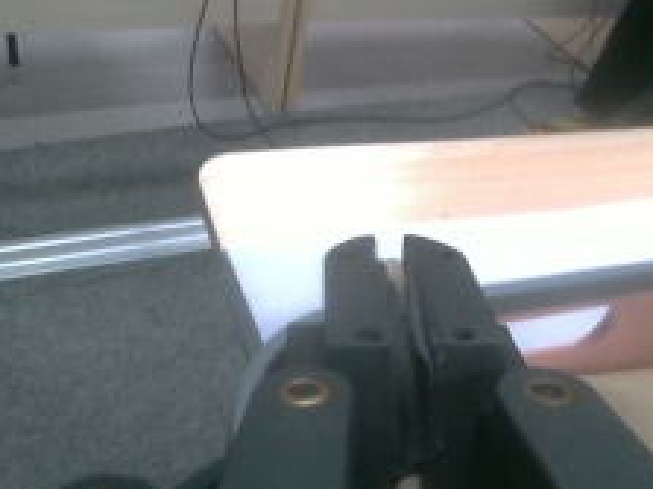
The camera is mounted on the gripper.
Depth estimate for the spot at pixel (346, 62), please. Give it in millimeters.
1832 mm
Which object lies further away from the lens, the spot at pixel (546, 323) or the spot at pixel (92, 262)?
the spot at pixel (92, 262)
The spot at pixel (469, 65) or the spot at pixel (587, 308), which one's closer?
the spot at pixel (587, 308)
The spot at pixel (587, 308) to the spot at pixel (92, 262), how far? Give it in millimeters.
1057 mm
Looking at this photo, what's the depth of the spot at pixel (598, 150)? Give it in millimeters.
471 mm
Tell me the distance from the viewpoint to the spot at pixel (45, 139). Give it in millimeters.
1350 mm
